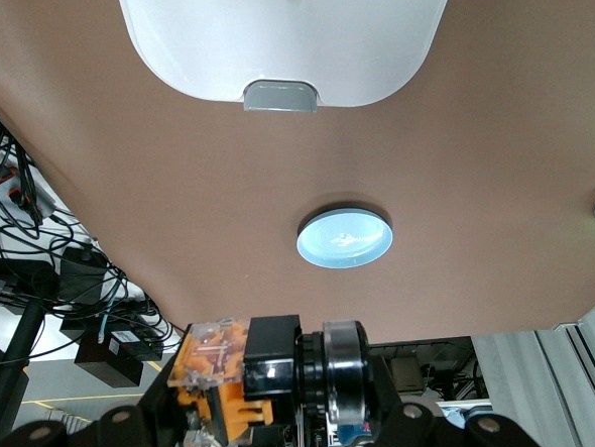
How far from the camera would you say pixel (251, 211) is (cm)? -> Around 70.7 cm.
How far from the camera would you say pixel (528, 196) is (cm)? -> Around 69.4 cm.
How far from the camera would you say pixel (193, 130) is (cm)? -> Around 55.8 cm.
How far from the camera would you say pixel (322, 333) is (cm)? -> Around 13.9 cm.
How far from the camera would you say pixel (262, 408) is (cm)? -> Around 12.2 cm.
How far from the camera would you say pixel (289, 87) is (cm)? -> Around 33.1 cm.
